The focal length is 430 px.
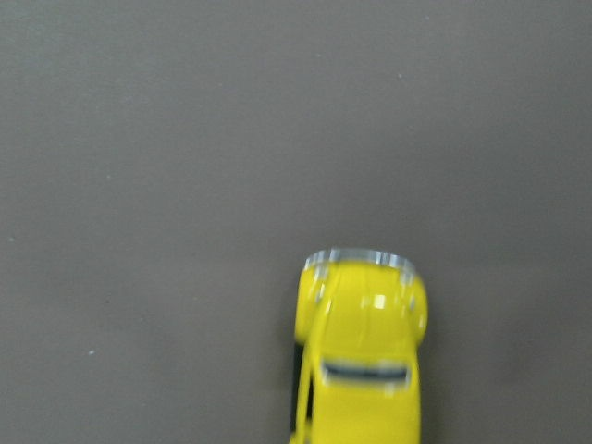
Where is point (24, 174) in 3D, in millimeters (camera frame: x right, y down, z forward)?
(-111, -20, 174)

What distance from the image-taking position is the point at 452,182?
0.179 m

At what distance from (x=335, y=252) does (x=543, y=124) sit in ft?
0.342

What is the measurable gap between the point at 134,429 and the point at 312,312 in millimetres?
89

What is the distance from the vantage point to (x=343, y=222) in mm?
177

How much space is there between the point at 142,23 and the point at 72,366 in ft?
0.470

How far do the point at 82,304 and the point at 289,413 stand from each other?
3.68 inches

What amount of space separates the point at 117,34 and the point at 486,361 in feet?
0.668

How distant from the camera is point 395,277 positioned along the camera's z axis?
0.483 feet

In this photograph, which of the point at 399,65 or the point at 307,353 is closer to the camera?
the point at 307,353

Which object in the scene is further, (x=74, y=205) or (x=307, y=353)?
(x=74, y=205)

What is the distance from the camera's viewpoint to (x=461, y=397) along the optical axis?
6.86 inches

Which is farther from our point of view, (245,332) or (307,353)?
(245,332)

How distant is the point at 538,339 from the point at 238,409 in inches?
4.96

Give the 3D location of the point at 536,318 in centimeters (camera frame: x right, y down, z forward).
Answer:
(9.9, 3.9, 17.7)

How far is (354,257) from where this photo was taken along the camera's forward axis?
0.174m

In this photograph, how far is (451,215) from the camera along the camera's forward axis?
17.8 cm

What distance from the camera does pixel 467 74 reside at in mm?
182

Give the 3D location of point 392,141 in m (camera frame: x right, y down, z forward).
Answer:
(0.040, -0.034, 0.179)

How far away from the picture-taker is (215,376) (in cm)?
17.2

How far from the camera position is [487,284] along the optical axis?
0.580 feet
